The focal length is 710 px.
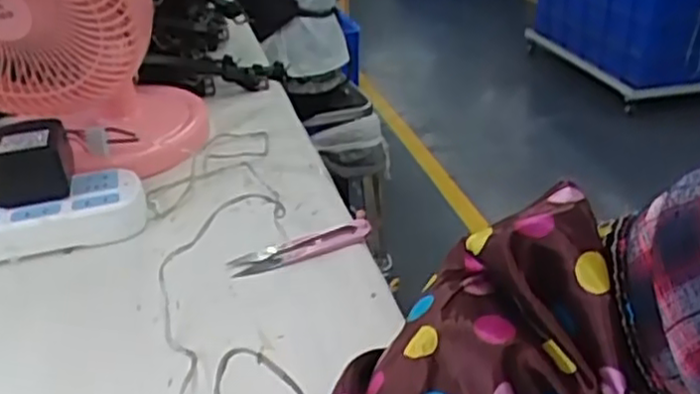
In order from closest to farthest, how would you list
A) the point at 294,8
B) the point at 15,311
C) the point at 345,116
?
the point at 15,311
the point at 294,8
the point at 345,116

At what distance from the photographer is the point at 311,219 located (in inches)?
21.45

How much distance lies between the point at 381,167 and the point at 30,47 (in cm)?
105.1

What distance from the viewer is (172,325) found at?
43.7cm

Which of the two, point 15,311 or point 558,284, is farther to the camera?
point 15,311

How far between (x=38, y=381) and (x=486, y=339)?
26.9 cm

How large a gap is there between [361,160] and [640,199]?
124.2cm

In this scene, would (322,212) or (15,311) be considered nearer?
(15,311)

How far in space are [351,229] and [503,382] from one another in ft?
0.78

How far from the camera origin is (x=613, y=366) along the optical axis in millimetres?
291

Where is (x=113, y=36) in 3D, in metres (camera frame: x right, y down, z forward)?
(-0.180, -0.122, 0.543)

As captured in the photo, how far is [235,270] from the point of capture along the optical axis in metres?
0.49

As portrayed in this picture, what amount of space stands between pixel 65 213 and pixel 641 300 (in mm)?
401

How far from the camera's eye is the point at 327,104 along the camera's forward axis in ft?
4.77

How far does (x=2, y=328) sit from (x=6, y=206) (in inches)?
4.79

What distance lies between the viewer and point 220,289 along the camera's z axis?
47.6 centimetres

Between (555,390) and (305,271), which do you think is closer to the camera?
(555,390)

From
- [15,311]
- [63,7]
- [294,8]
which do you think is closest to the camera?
[15,311]

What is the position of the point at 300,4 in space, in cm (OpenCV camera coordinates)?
(-8.0, -31.0, 114.8)

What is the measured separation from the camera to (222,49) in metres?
0.86

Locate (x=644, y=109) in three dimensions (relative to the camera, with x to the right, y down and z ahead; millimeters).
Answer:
(934, -277, 2261)

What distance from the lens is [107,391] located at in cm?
40.5

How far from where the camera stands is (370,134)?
59.24 inches
